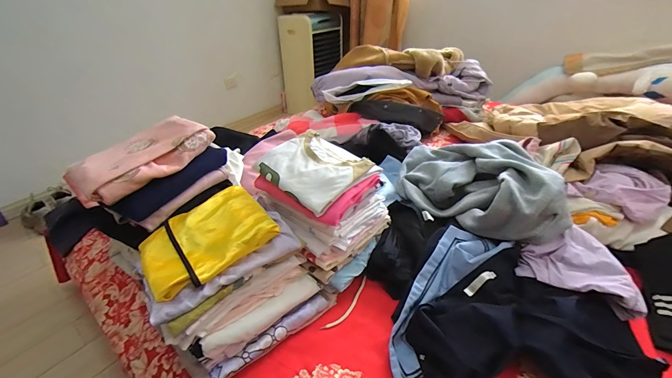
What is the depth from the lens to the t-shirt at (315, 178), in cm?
66.0
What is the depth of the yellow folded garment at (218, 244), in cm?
57.7
